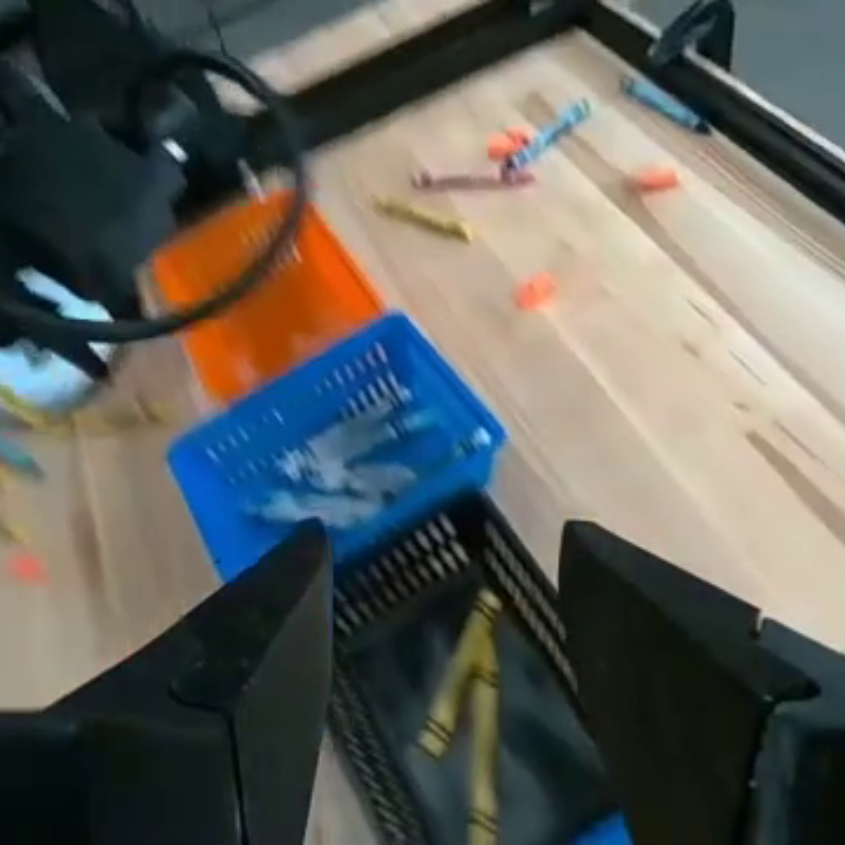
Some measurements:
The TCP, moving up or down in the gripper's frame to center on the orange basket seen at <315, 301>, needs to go 5.2cm down.
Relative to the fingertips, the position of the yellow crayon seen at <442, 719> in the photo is lower.
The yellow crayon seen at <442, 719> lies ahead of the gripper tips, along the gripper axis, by 18.7cm.
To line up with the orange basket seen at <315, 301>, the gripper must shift left.
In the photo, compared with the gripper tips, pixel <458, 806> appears lower.
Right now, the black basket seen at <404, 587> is 28.2cm from the gripper tips.
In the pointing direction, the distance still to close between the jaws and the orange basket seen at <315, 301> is 42.9cm.
